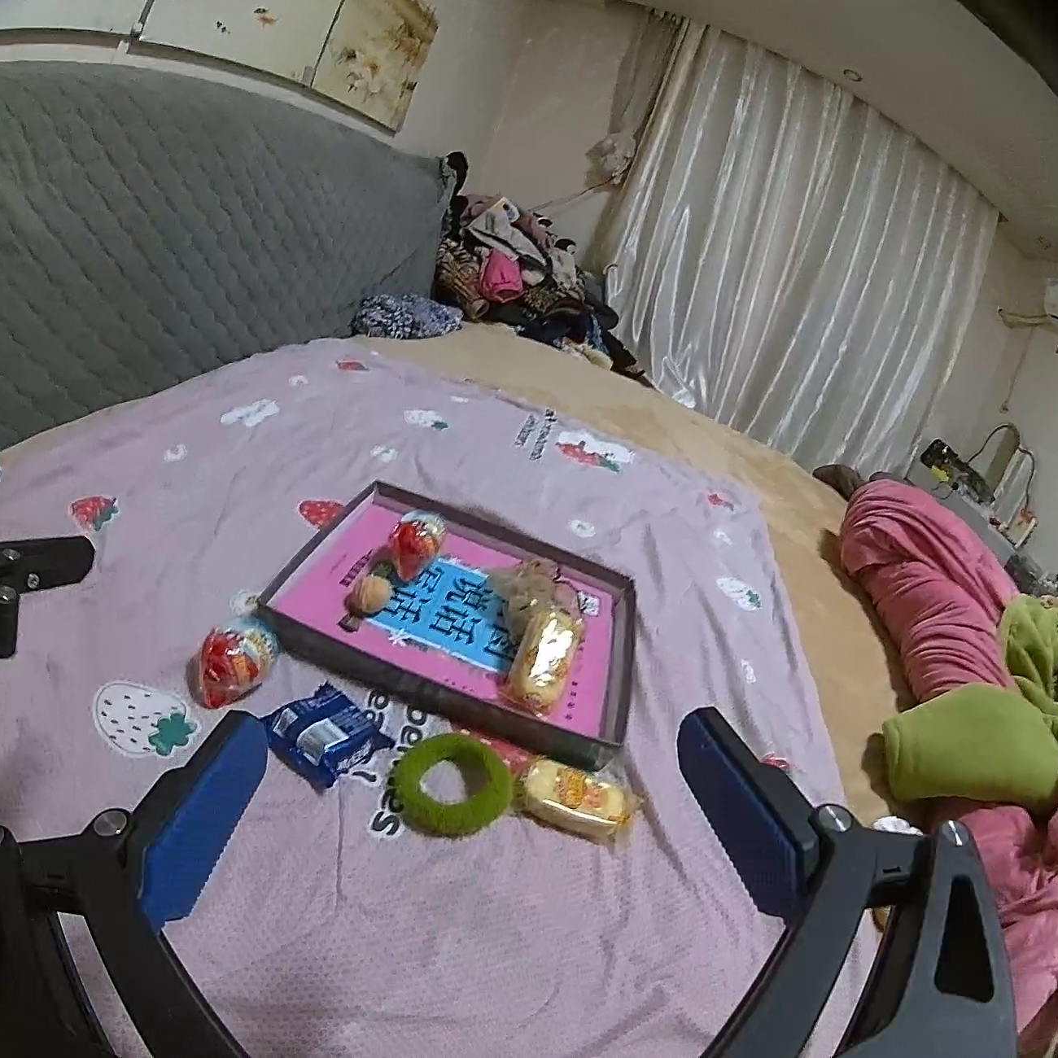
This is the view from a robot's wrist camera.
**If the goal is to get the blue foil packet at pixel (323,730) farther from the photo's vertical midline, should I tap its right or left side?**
right

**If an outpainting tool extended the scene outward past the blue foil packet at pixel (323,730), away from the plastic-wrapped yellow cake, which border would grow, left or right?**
left

